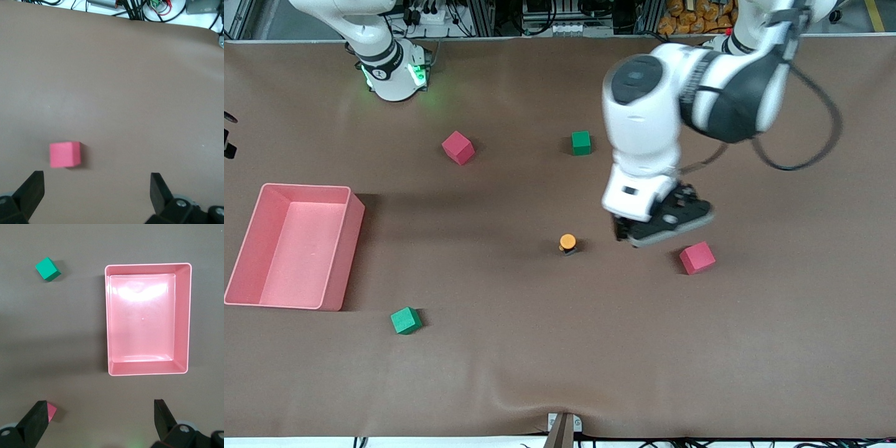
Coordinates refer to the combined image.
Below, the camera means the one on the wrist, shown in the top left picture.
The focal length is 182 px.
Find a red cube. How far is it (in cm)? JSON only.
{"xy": [65, 154], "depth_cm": 44.1}
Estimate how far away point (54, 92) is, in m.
0.536
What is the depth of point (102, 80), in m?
0.516
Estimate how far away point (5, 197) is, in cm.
10.7
